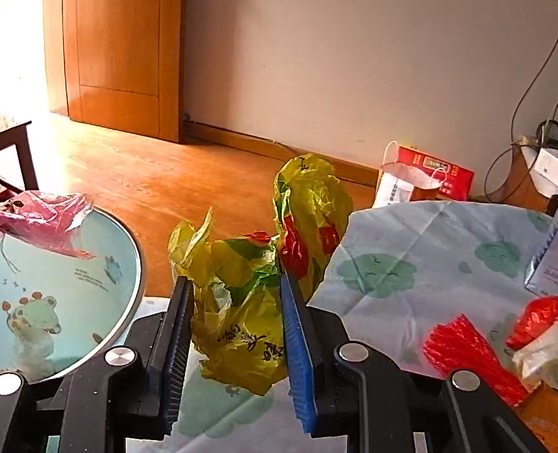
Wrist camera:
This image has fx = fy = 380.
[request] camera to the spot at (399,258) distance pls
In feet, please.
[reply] The depth at the spot at (399,258) is 1.0 feet.
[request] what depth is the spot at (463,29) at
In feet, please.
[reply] The camera sees the spot at (463,29) at a depth of 4.1 feet.
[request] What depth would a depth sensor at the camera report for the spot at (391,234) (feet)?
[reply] In camera coordinates, the spot at (391,234) has a depth of 1.1 feet.
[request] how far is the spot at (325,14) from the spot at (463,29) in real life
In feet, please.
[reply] The distance separating the spot at (463,29) and the spot at (325,14) is roughly 2.0 feet.
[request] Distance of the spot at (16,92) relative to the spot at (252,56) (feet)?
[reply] The spot at (16,92) lies at a distance from the spot at (252,56) of about 7.0 feet.
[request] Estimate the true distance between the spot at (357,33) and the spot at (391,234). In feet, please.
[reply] The real-world distance between the spot at (357,33) and the spot at (391,234) is approximately 4.5 feet.
